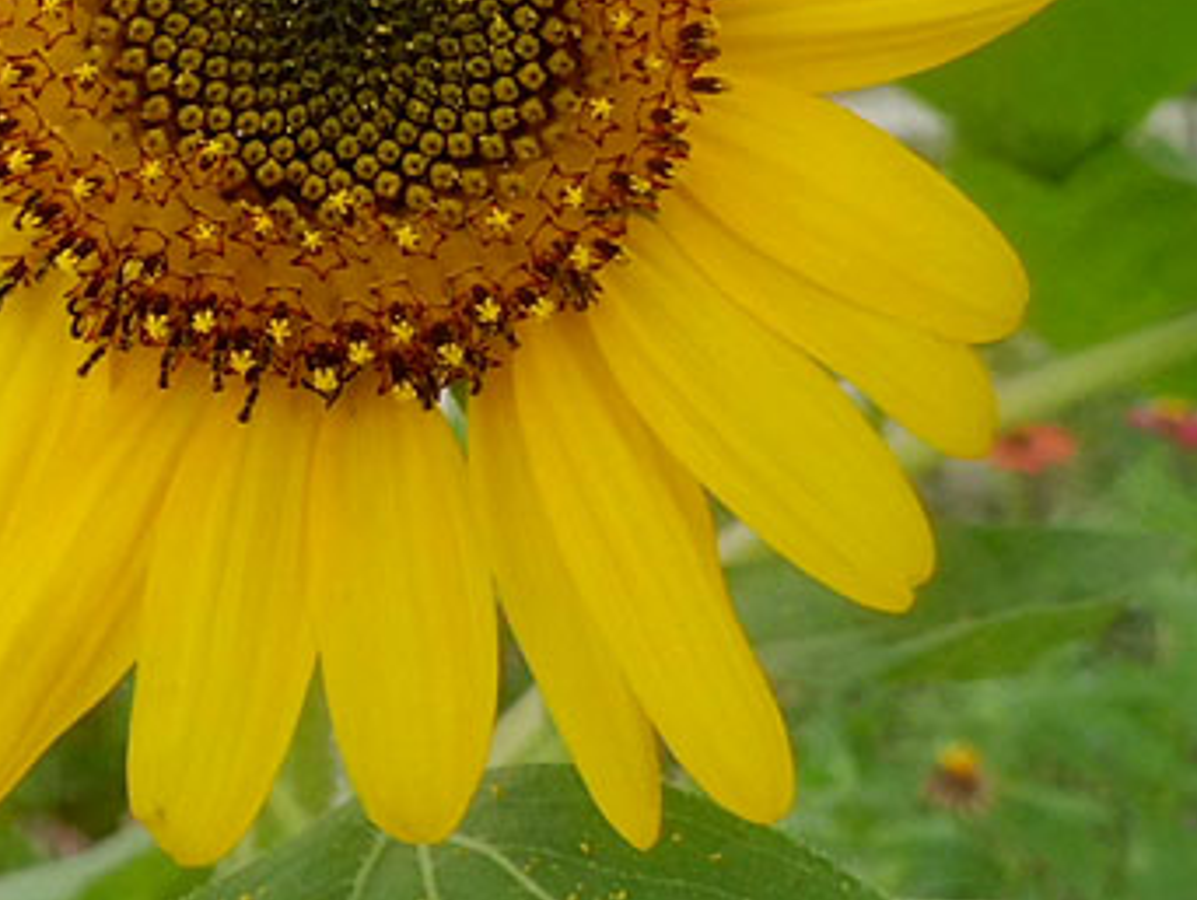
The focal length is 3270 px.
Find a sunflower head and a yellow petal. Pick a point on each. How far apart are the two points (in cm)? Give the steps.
Sunflower head: pixel (316, 71), depth ≈ 28.4 cm
Yellow petal: pixel (645, 565), depth ≈ 26.1 cm
Offset in the image plane ≈ 4.7 cm
Depth offset = 28.4 - 26.1 = 2.3 cm
Straight-line distance = sqrt(offset in the image plane^2 + depth offset^2) = sqrt(4.7^2 + 2.3^2) = 5.2 cm
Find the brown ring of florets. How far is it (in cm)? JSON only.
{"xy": [327, 5], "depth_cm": 28.3}
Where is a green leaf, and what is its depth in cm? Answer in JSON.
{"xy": [950, 611], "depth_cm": 33.1}
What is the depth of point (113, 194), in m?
0.280
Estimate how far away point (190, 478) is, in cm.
26.8
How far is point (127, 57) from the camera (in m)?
0.284
